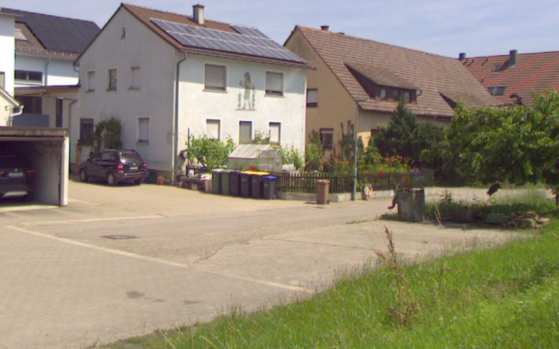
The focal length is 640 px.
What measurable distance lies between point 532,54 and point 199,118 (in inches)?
2074

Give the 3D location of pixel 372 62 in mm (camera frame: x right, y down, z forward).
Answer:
(6836, -8123, 49888)

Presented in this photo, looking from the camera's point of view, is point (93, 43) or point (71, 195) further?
point (93, 43)

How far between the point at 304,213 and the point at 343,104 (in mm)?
24045

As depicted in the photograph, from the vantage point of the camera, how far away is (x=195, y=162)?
32494 mm

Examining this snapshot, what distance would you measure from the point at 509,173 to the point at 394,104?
93.7 feet

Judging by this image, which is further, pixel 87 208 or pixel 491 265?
pixel 87 208

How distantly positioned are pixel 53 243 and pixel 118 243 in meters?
1.42

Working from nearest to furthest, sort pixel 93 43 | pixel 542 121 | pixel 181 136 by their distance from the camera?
1. pixel 542 121
2. pixel 181 136
3. pixel 93 43

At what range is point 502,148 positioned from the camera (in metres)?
18.5

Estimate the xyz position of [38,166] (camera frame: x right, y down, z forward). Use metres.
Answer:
(-8.27, -0.24, 21.02)

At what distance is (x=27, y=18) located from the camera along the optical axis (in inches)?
1607

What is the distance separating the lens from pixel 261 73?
36.0 m

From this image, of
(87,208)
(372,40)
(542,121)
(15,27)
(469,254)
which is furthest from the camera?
(372,40)

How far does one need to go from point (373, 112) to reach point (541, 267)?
118 ft

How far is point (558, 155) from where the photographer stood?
1812cm

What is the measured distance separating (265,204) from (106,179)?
31.3ft

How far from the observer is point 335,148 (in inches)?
1772

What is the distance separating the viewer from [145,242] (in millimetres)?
13761

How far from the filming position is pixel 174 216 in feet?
64.3

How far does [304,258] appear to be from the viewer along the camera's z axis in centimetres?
1208

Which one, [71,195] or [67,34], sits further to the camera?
[67,34]

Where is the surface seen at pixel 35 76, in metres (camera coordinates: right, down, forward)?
(-16.80, -6.54, 41.89)
